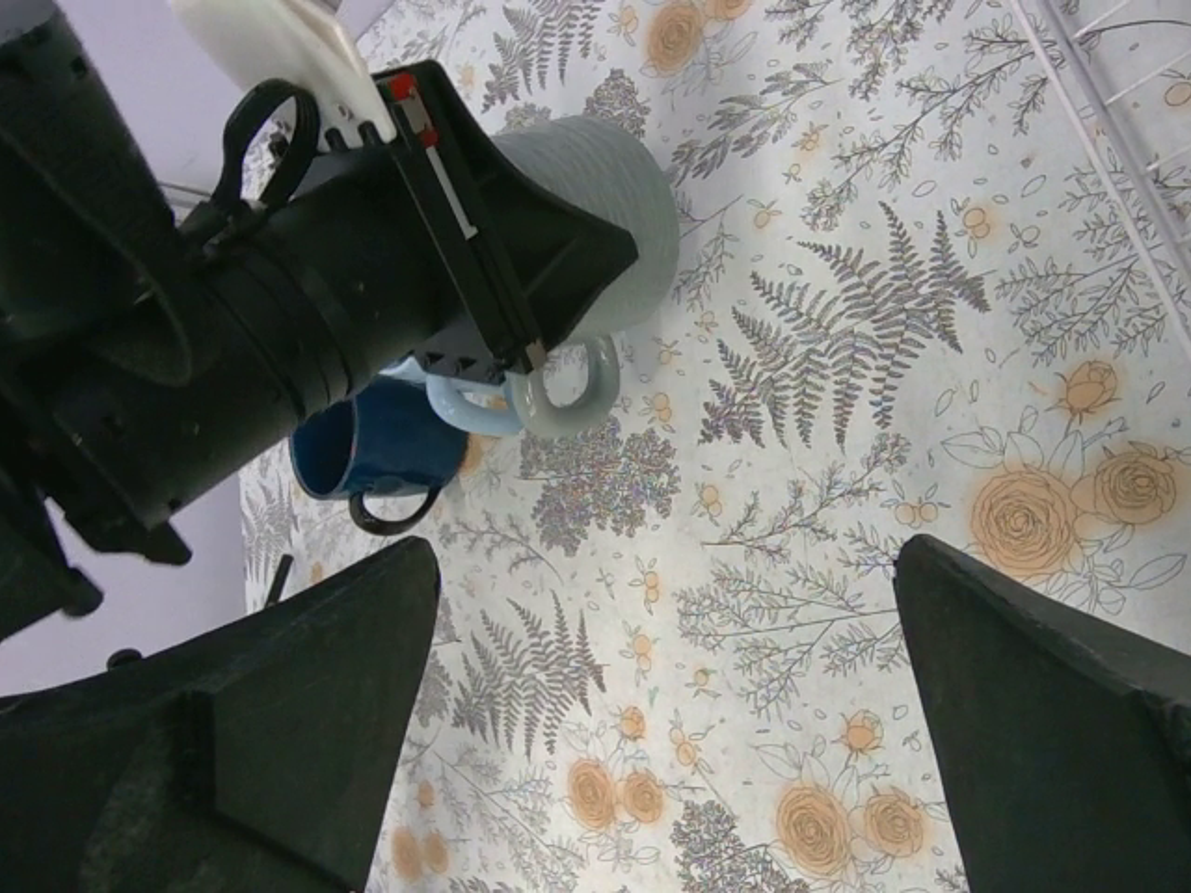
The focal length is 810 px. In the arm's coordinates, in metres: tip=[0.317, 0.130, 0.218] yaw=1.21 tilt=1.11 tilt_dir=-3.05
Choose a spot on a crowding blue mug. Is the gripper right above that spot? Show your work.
Crowding blue mug: pixel (374, 447)
Going straight down, the gripper lands at: (1034, 528)
Error right in the picture ≈ -0.361 m
Error up in the picture ≈ 0.045 m
Picture right, in the arm's axes = (cos(yaw), sin(yaw)) = (cos(1.21), sin(1.21)) = (0.353, 0.936)
Picture up, in the arm's axes = (-sin(yaw), cos(yaw)) = (-0.936, 0.353)
Move = error right * picture right + error up * picture up = -0.361 * (0.353, 0.936) + 0.045 * (-0.936, 0.353) = (-0.170, -0.322) m
New position = tip + move = (0.317, 0.130) + (-0.170, -0.322) = (0.147, -0.192) m
Distance to move = sqrt((-0.170)^2 + (-0.322)^2) = 0.364 m
Lined up (within 0.02 m)? 0.364 >= 0.02, so no
